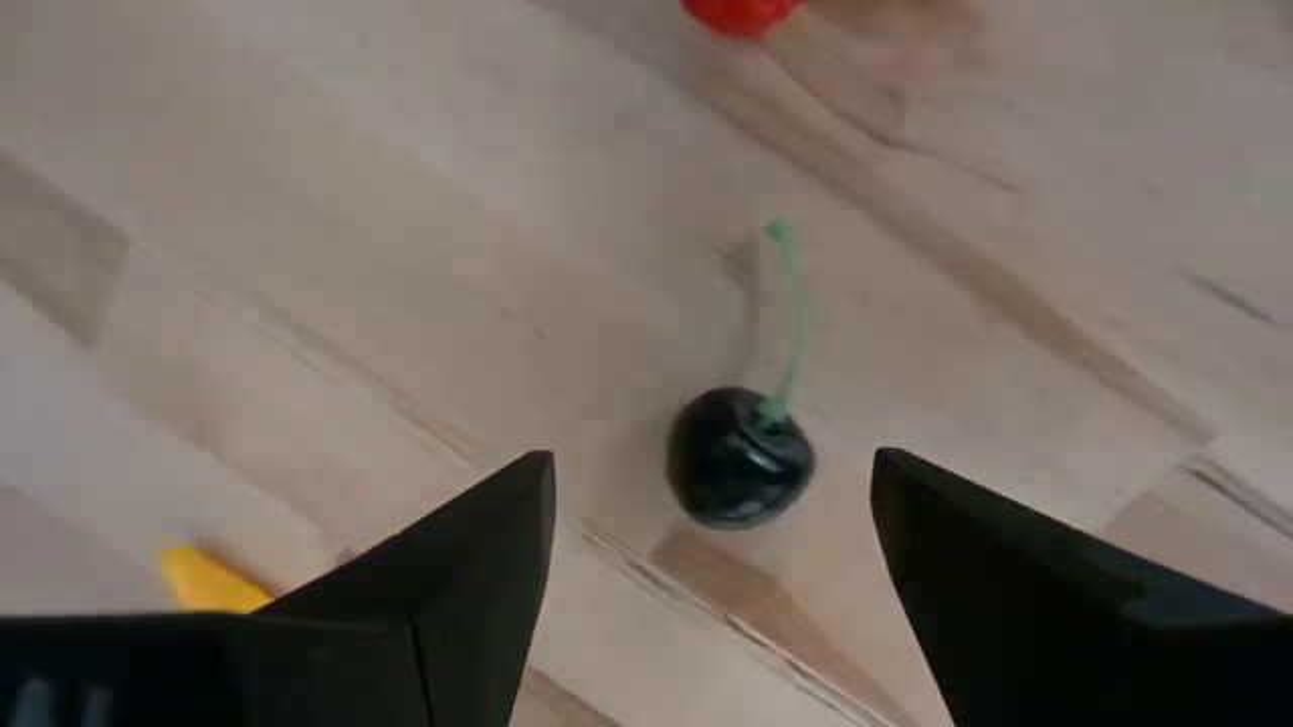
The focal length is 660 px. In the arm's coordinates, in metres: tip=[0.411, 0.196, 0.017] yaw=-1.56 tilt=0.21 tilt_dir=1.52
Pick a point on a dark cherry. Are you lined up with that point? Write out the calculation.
Dark cherry: pixel (742, 455)
Where the gripper would land: (726, 464)
Error right in the picture ≈ 0.003 m
Error up in the picture ≈ 0.001 m
Picture right, in the arm's axes = (cos(yaw), sin(yaw)) = (cos(-1.56), sin(-1.56)) = (0.011, -1.000)
Picture up, in the arm's axes = (-sin(yaw), cos(yaw)) = (1.000, 0.011)
Move = error right × picture right + error up × picture up = 0.003 × (0.011, -1.000) + 0.001 × (1.000, 0.011) = (0.001, -0.003) m
Goal = tip + move = (0.411, 0.196) + (0.001, -0.003) = (0.412, 0.193) m
Length of the move = √(0.001² + (-0.003)²) = 0.003 m
Lined up (within 0.02 m)? 0.003 < 0.02, so yes
